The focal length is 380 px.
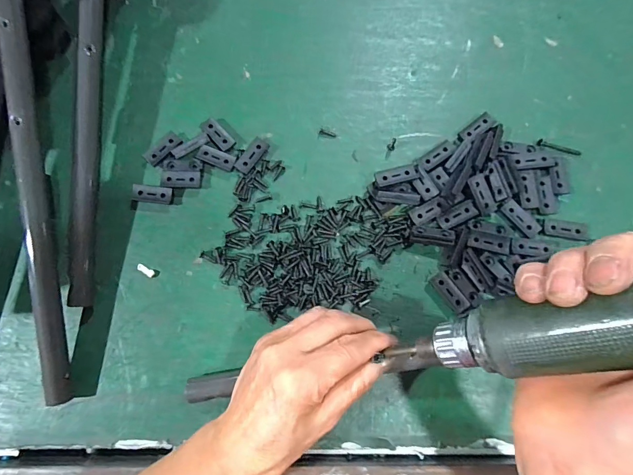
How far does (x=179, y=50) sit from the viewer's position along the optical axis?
0.36 m

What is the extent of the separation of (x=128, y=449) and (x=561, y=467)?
28.8 cm

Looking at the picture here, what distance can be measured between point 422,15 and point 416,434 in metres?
0.38

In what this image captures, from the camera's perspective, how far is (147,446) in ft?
0.94

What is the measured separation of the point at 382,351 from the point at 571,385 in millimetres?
101

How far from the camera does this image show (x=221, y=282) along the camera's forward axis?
1.028ft

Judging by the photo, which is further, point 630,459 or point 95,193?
point 95,193

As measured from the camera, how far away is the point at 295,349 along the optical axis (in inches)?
9.12

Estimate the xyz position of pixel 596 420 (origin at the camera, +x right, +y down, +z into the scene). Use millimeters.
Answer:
(119, 78, 166)

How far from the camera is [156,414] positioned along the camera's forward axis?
0.29 meters

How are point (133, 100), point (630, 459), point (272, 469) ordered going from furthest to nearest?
point (133, 100)
point (272, 469)
point (630, 459)

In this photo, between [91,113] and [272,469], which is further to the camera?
[91,113]

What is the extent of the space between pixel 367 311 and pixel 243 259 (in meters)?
0.11

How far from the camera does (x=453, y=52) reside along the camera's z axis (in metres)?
0.38

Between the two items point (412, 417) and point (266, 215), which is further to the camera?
point (266, 215)

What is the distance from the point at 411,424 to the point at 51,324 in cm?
28.7

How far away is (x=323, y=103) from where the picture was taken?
0.35 m

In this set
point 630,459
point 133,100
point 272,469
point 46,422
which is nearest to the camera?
point 630,459

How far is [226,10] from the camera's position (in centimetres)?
37.3

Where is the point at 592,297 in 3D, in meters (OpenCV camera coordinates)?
(0.118, 0.026, 0.167)

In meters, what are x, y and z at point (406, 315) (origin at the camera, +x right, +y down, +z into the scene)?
(0.073, 0.064, 0.313)

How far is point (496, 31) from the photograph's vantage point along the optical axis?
1.258 ft

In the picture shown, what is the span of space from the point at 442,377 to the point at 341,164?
0.646 ft
